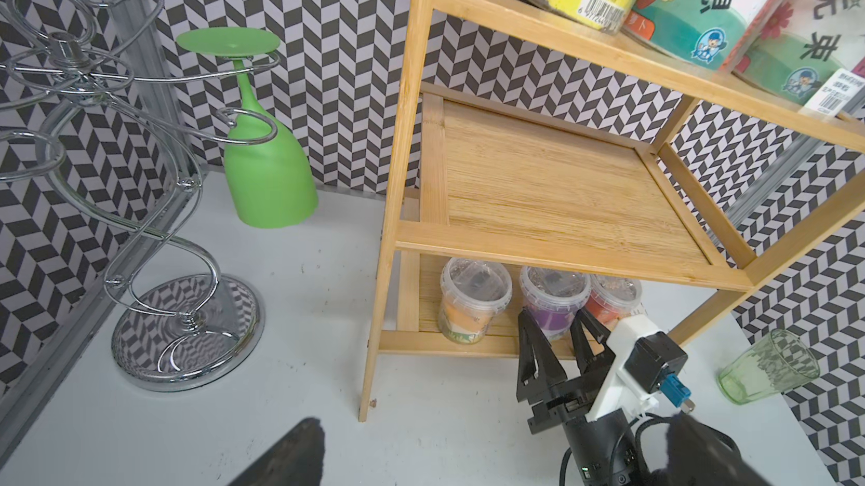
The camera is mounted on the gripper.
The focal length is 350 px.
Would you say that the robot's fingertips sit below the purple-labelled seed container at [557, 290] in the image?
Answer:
yes
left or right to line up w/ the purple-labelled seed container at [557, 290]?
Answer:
right
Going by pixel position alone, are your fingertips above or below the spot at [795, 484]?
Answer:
above
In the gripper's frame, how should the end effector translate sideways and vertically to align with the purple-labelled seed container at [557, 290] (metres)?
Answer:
right 0.084 m / down 0.135 m
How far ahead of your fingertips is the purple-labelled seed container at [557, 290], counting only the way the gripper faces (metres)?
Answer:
~0.234 m
